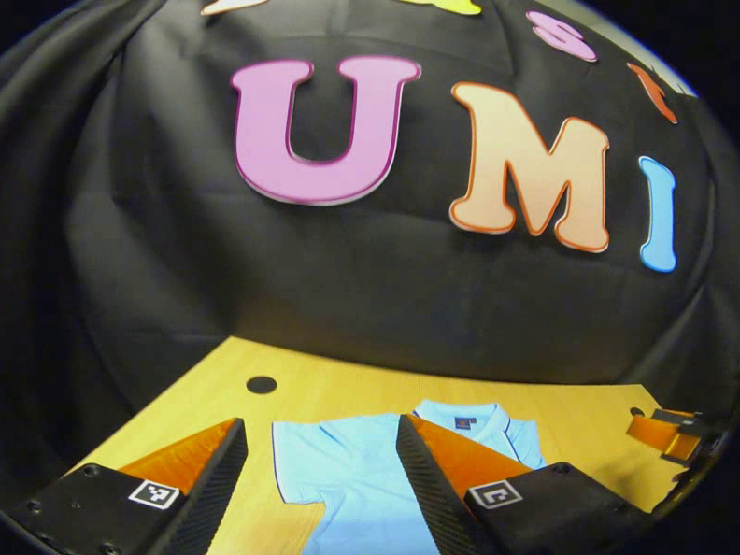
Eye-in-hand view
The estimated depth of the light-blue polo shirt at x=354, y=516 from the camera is 21.8 cm.
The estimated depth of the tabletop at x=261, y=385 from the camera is 43.7 cm.
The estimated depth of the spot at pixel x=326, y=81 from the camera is 35.0 cm.
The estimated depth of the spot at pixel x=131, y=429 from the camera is 25.8 cm.
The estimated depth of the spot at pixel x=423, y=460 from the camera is 9.7 cm.
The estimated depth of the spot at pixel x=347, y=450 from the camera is 32.6 cm.
